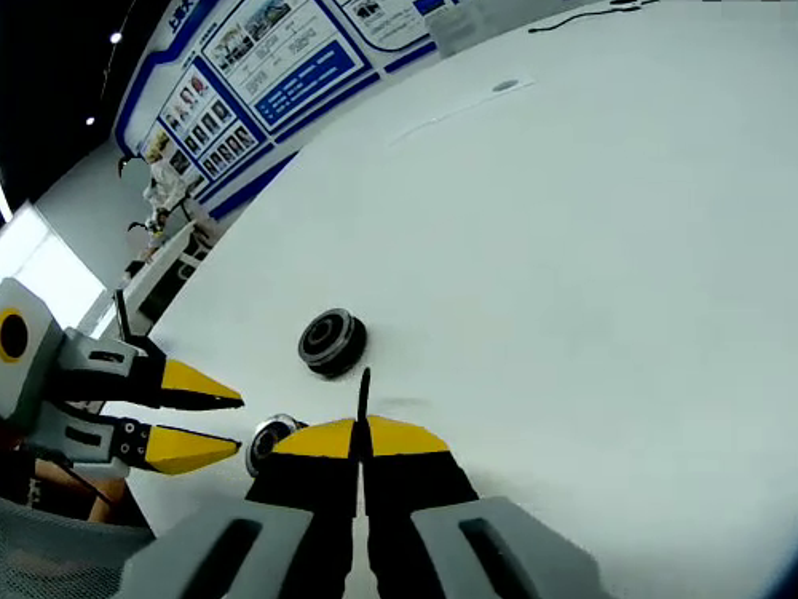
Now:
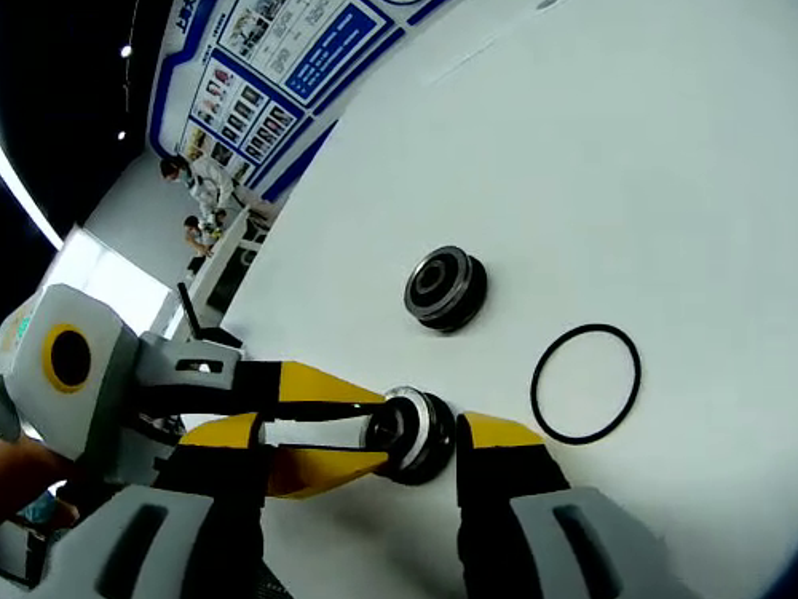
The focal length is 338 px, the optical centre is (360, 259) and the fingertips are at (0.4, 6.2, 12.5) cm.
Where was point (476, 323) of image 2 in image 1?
[353, 373]
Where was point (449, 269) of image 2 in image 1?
[335, 327]
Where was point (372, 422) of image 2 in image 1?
[257, 438]
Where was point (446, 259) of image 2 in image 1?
[334, 319]
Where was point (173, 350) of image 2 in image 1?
[89, 344]
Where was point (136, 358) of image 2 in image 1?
[59, 347]
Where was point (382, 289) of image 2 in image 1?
[286, 332]
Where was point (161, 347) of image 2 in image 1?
[80, 341]
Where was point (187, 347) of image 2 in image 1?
[102, 343]
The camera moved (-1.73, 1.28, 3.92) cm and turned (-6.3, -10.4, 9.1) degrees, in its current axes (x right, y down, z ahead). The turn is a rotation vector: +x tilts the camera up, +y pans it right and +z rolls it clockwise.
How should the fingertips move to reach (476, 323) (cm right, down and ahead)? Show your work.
Same point in image 1: (353, 373)
Lens distortion: too large to triangulate
Depth by eye ≈ 15.3 cm
Right of the camera ≈ 5.5 cm
Down from the camera ≈ 3.1 cm
From the fingertips = (right, down, depth) − fingertips = (5.5, 3.1, 15.3) − (0.4, 6.2, 12.5) = (5.1, -3.1, 2.8) cm
Between the fingers? no
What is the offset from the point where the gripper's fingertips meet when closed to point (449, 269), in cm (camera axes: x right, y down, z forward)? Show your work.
Same point in image 1: (335, 327)
Lens distortion: small
Corrected for the turn = (335, 327) rotated by (6.3, 10.4, -9.1) degrees = (404, 288)
Disparity in x = 404 − 449 = -45 px
Pixels from centre = 404 − 360 = 44 px
Depth = (focal length × move right − pixels from centre × move ahead) ÷ disparity = (338 × (-1.73) − 44 × 3.92) ÷ (-45) = (-584.74 − 172.48) ÷ (-45) = -757.22 ÷ (-45) = 16.8 cm
Right of the camera = (x − centre x) × depth ÷ focal length = (449 − 360) × 16.8 ÷ 338 = 4.4 cm
Down from the camera = (y − centre y) × depth ÷ focal length = (269 − 259) × 16.8 ÷ 338 = 0.5 cm
From the fingertips = (right, down, depth) − fingertips = (4.4, 0.5, 16.8) − (0.4, 6.2, 12.5) = (4.0, -5.7, 4.3) cm
Between the fingers? no
